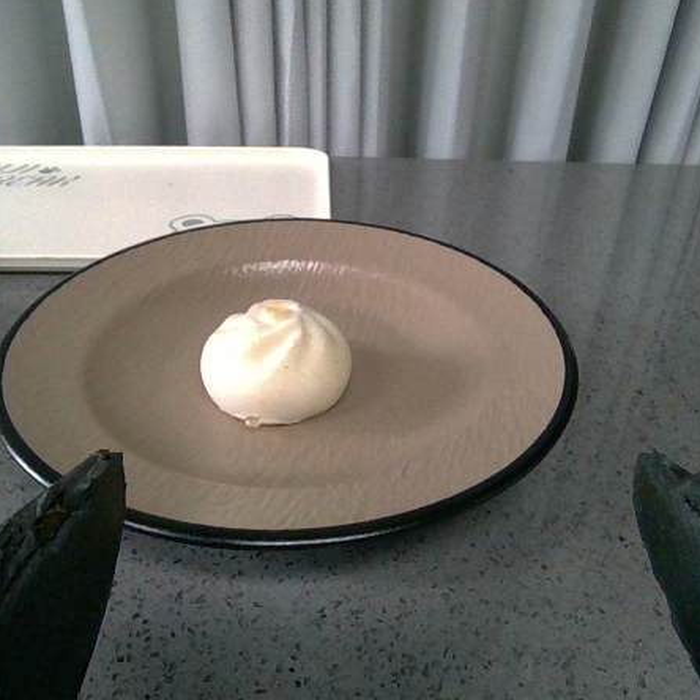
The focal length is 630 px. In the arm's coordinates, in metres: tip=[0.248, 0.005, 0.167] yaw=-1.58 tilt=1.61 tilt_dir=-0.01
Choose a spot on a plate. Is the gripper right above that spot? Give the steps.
Plate: at (459, 399)
Where the gripper would land: below the picture
Gap right in the picture ~ 0.045 m
Gap up in the picture ~ 0.125 m
Picture right, in the arm's axes = (cos(yaw), sin(yaw)) = (cos(-1.58), sin(-1.58)) = (-0.009, -1.000)
Picture up, in the arm's axes = (-sin(yaw), cos(yaw)) = (1.000, -0.009)
Move = gap right * picture right + gap up * picture up = 0.045 * (-0.009, -1.000) + 0.125 * (1.000, -0.009) = (0.125, -0.046) m
Goal = tip + move = (0.248, 0.005) + (0.125, -0.046) = (0.373, -0.041) m
Distance to move = sqrt(0.125**2 + (-0.046)**2) = 0.133 m
Lined up (within 0.02 m)? 0.133 >= 0.02, so no
